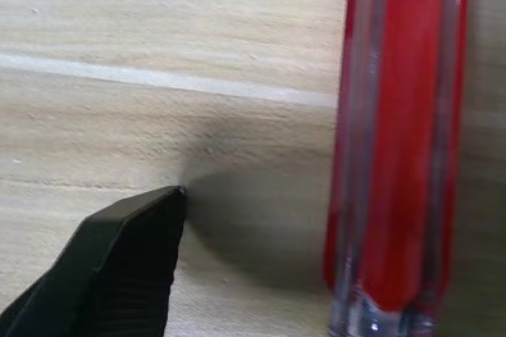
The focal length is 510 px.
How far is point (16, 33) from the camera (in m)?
0.11
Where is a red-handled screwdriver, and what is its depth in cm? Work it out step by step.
Location: (395, 194)
Endpoints: (329, 201), (454, 212)
Apparent size = sqrt((454 - 329)^2 + (212 - 201)^2) = 125 px
True size ≈ 2.2 cm
Depth = focal length * true size / apparent size = 510 * 2.2 / 125 = 9.0 cm
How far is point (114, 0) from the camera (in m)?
0.11
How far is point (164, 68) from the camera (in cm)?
10.7
